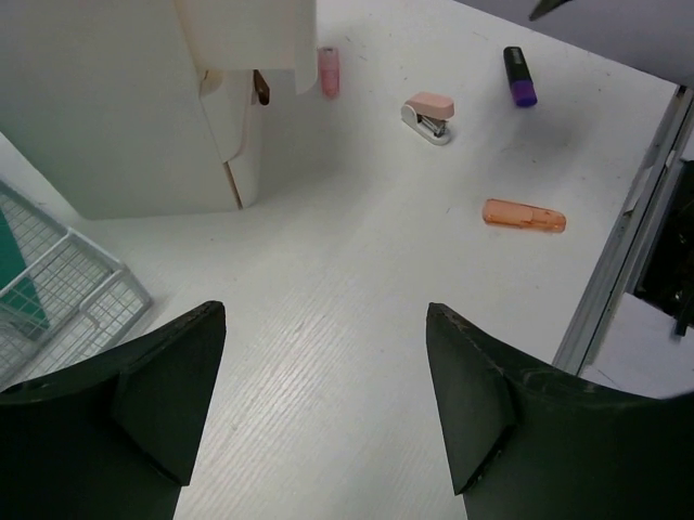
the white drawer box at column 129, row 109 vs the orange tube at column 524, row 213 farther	the orange tube
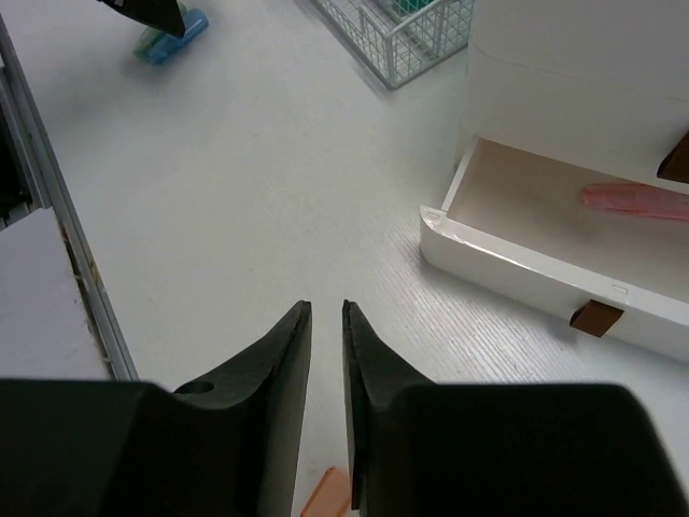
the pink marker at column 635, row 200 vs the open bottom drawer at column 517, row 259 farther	the pink marker
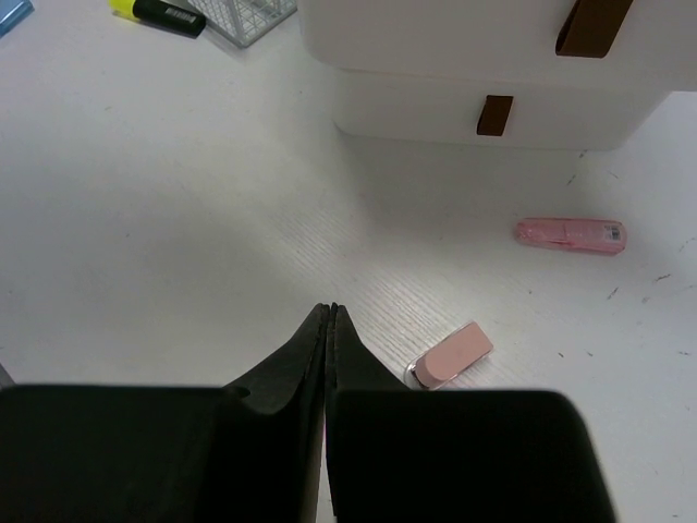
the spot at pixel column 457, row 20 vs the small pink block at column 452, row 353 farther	the small pink block at column 452, row 353
